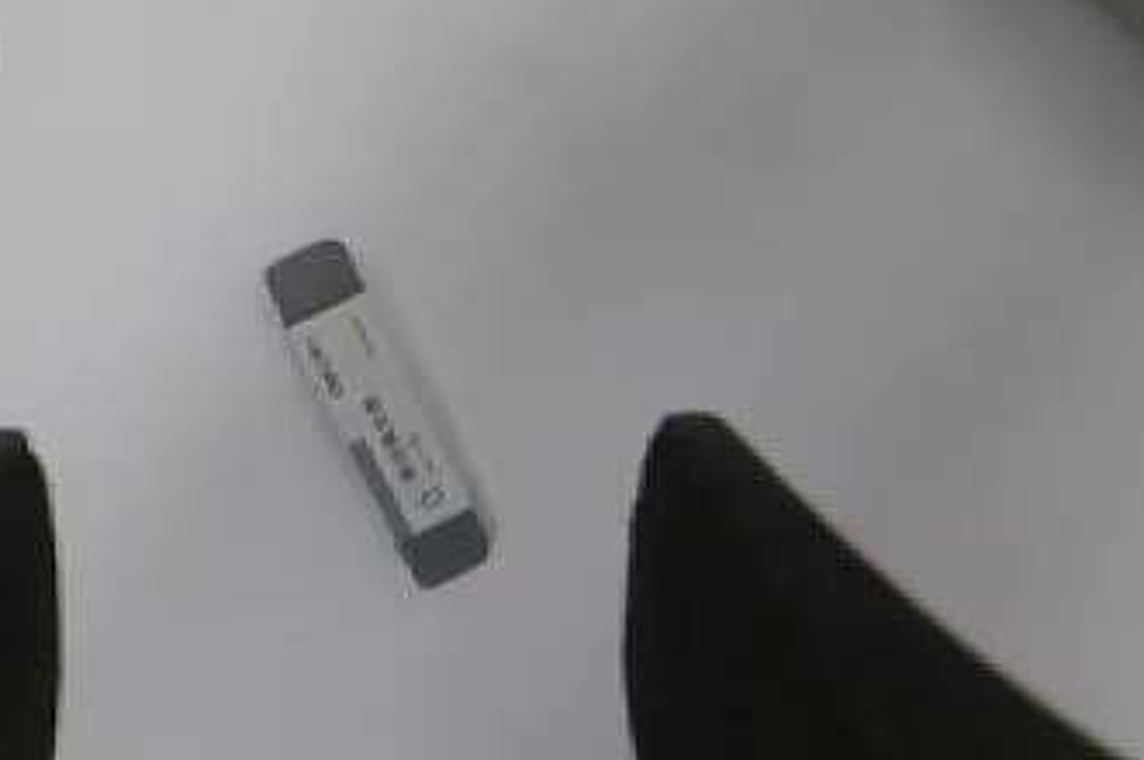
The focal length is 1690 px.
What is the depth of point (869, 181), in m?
0.31
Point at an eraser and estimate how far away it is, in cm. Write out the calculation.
Pixel: (402, 447)
Opposite edges: (294, 253), (468, 572)
Size in pixels = sqrt((468 - 294)^2 + (572 - 253)^2) = 363 px
Physical size: about 6.6 cm
Distance from the camera = focal length * physical size / size in pixels = 1690 * 6.6 / 363 = 30.7 cm
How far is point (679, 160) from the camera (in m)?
0.31
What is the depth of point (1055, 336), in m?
0.32
